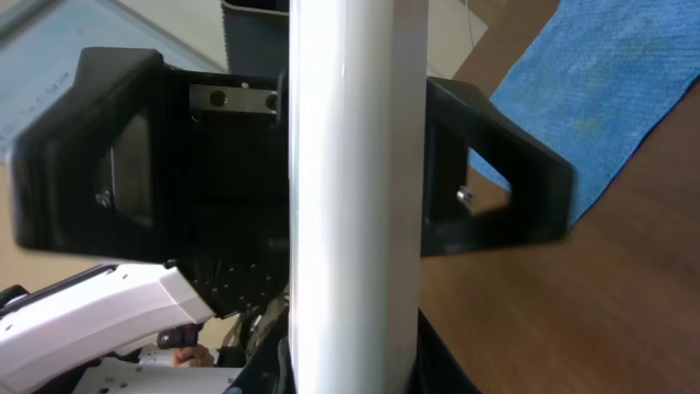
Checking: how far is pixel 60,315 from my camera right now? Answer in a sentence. Pixel 60,315 sits 251mm from the camera.
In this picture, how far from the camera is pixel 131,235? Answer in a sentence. The image puts pixel 131,235 at a depth of 96mm.
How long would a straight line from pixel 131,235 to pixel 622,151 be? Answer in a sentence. Taking depth into account, pixel 131,235 and pixel 622,151 are 437mm apart.
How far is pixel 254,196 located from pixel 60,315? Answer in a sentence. Measured in 3D, the distance from pixel 254,196 to pixel 60,315 is 214mm.
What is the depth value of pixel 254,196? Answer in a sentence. The distance from the camera to pixel 254,196 is 143mm.
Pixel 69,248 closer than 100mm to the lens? Yes.
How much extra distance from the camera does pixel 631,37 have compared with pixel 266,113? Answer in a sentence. The depth of pixel 631,37 minus the depth of pixel 266,113 comes out to 280mm.
